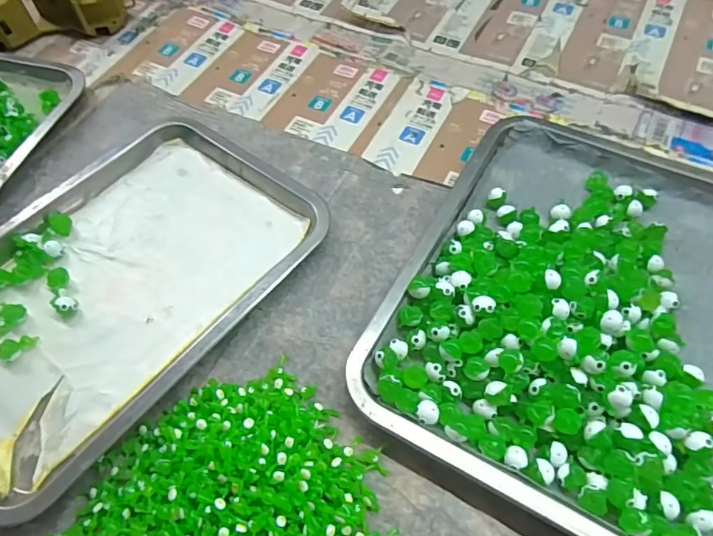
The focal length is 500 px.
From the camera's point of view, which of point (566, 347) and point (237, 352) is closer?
point (566, 347)

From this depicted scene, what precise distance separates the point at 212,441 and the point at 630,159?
393 millimetres

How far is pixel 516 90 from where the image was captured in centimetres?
50.7

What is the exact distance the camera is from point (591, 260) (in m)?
0.371

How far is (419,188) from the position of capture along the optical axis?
43.7 cm

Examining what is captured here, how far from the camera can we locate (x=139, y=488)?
0.282m

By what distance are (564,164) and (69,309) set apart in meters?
0.422

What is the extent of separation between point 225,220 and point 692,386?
355 mm

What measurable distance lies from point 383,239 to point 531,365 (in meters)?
0.149

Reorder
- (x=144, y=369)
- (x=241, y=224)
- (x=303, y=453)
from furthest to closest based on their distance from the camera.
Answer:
(x=241, y=224) → (x=144, y=369) → (x=303, y=453)

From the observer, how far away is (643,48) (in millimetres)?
539

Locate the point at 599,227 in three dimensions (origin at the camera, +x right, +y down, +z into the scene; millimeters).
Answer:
(187, -31, 400)

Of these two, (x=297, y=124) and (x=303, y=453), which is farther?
(x=297, y=124)

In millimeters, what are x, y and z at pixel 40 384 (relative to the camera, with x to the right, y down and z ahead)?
(-222, 82, 332)

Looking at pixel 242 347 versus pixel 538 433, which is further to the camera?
pixel 242 347

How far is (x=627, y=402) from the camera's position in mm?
298

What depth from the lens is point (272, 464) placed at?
0.290 m

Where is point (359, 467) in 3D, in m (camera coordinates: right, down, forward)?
(0.002, 0.125, 0.306)

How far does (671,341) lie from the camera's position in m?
0.344

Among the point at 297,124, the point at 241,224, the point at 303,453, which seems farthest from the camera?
the point at 297,124

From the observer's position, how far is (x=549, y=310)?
335mm

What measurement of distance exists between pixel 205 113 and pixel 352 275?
0.238m

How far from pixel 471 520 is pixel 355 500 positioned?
7.0 cm
